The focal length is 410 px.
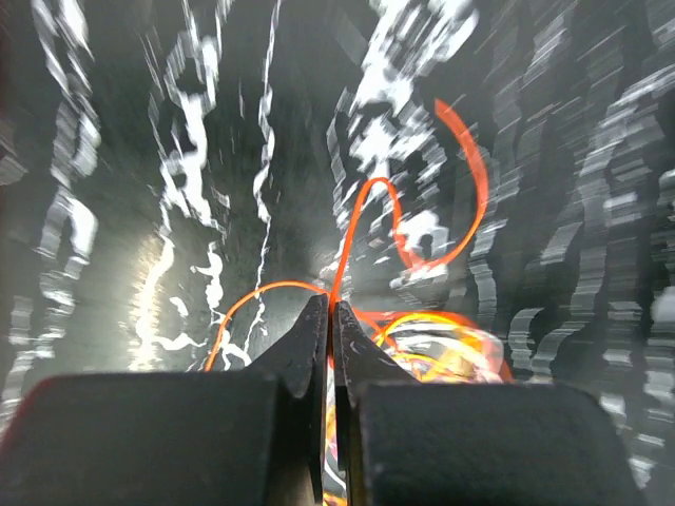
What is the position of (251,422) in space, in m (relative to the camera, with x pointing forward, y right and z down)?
(0.033, -0.007, 0.013)

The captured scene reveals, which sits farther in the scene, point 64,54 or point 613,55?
point 613,55

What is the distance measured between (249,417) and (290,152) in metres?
0.198

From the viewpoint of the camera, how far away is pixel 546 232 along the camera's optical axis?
0.815 feet

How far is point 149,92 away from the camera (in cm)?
20.3

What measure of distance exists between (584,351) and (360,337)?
22.3cm

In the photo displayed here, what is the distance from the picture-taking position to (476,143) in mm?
234

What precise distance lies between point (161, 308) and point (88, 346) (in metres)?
0.043

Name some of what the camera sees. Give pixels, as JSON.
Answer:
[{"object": "orange strand", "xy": [344, 253]}]

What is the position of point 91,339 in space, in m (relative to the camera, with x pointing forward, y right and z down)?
(0.214, -0.130, 0.044)

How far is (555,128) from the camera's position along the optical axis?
0.241m

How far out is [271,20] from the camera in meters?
0.208

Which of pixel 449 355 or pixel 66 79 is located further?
pixel 449 355

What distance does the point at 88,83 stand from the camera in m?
0.198

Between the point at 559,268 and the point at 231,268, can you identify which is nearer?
the point at 231,268

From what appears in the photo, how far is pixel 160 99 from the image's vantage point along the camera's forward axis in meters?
0.204

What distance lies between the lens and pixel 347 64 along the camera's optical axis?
0.711 ft

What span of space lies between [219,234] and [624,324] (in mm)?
261
